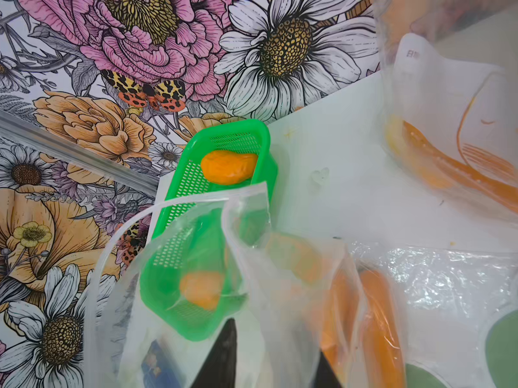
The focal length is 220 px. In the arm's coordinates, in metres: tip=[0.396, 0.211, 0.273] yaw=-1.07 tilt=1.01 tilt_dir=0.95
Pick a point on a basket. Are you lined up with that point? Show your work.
Basket: pixel (264, 134)
Where the gripper would land, going straight down: (376, 311)
Gap right in the image ≈ -0.121 m
Gap up in the image ≈ 0.265 m
Image right, in the arm's axes = (cos(yaw), sin(yaw)) = (cos(-1.07), sin(-1.07)) = (0.480, -0.877)
Image up, in the arm's axes = (-sin(yaw), cos(yaw)) = (0.877, 0.480)
Move = gap right * image right + gap up * image up = -0.121 * (0.480, -0.877) + 0.265 * (0.877, 0.480) = (0.174, 0.233) m
Goal = tip + move = (0.396, 0.211) + (0.174, 0.233) = (0.570, 0.444) m
Distance to move = sqrt(0.174^2 + 0.233^2) = 0.291 m
Lined up (within 0.02 m)? 0.291 >= 0.02, so no
